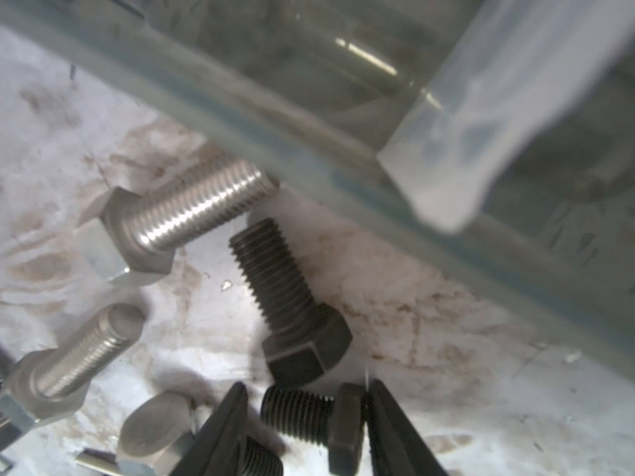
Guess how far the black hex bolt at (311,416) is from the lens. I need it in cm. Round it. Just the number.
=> 9
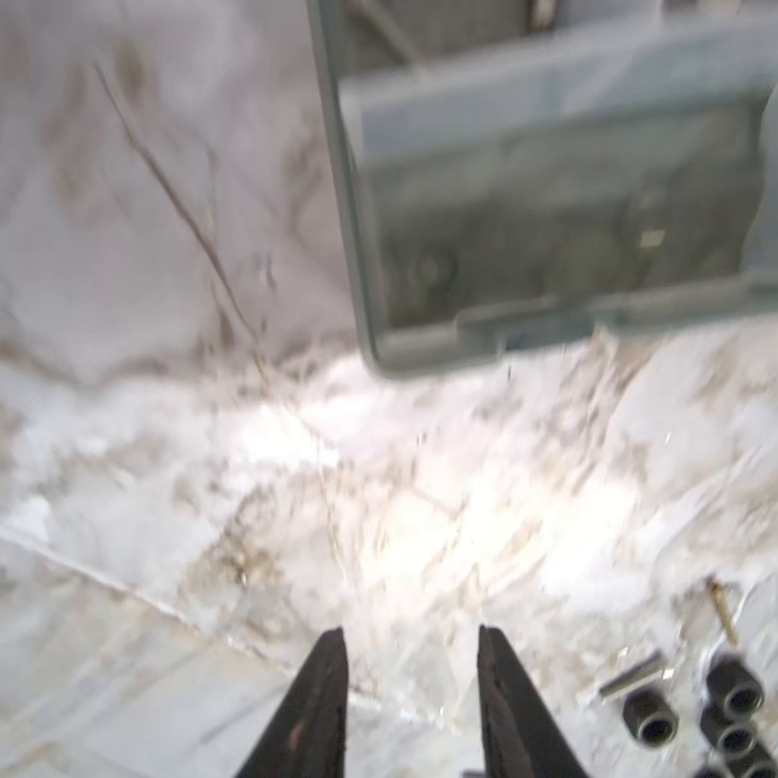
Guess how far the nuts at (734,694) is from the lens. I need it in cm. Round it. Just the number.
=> 21
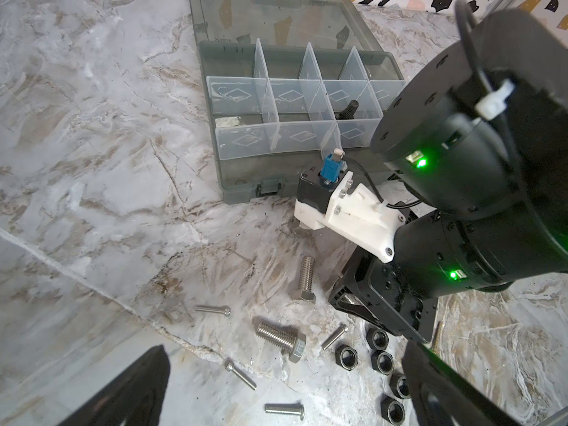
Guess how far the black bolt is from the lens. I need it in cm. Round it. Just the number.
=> 36
